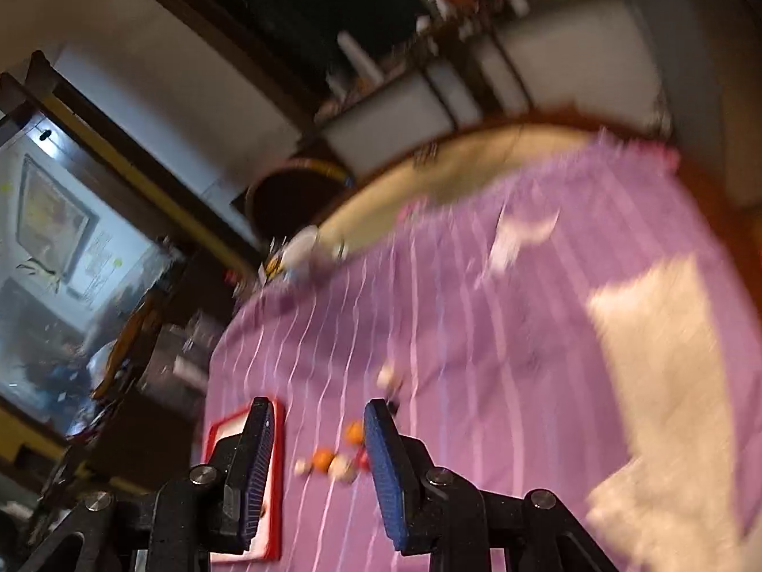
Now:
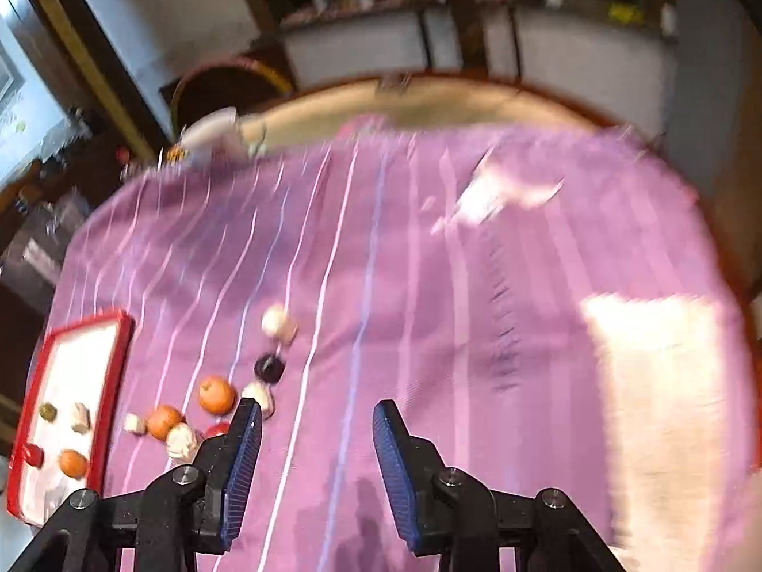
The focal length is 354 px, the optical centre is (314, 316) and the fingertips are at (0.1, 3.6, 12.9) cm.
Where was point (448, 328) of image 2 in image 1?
[494, 350]
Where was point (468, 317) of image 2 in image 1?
[505, 340]
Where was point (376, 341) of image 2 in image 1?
[452, 370]
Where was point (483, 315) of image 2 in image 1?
[516, 336]
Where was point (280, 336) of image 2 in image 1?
[391, 386]
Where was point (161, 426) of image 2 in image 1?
[324, 462]
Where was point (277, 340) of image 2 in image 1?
[390, 389]
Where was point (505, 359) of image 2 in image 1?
[533, 361]
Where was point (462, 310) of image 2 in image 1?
[500, 337]
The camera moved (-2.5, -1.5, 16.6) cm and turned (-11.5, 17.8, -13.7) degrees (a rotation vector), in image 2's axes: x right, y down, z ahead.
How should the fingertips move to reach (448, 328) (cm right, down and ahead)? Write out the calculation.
Match in image 1: (494, 350)
Lens distortion: too large to triangulate
Depth ≈ 26.9 cm
Right of the camera ≈ 10.8 cm
Down from the camera ≈ 0.9 cm
From the fingertips = (right, down, depth) − fingertips = (10.8, 0.9, 26.9) − (0.1, 3.6, 12.9) = (10.7, -2.7, 14.0) cm
Would the fingertips close on that exact spot? no
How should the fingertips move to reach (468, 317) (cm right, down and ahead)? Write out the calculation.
Match in image 1: (505, 340)
Lens distortion: too large to triangulate
Depth ≈ 27.1 cm
Right of the camera ≈ 12.6 cm
Down from the camera ≈ 0.0 cm
From the fingertips = (right, down, depth) − fingertips = (12.6, 0.0, 27.1) − (0.1, 3.6, 12.9) = (12.5, -3.6, 14.2) cm
Would the fingertips close on that exact spot? no
